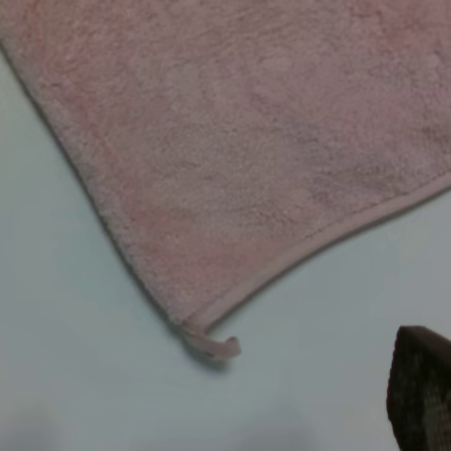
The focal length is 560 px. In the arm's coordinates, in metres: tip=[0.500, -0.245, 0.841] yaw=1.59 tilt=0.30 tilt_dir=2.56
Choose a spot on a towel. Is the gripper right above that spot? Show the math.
Towel: at (237, 133)
Going straight down, the gripper lands at: (121, 270)
Offset right in the image ~ 0.041 m
Offset up in the image ~ 0.052 m
Image right, in the arm's axes = (cos(yaw), sin(yaw)) = (cos(1.59), sin(1.59)) = (-0.019, 1.000)
Image up, in the arm's axes = (-sin(yaw), cos(yaw)) = (-1.000, -0.019)
Move = offset right * image right + offset up * image up = 0.041 * (-0.019, 1.000) + 0.052 * (-1.000, -0.019) = (-0.053, 0.040) m
Target = tip + move = (0.500, -0.245) + (-0.053, 0.040) = (0.447, -0.205) m
Distance to move = sqrt((-0.053)**2 + 0.040**2) = 0.066 m
Lined up (within 0.02 m)? 0.066 >= 0.02, so no
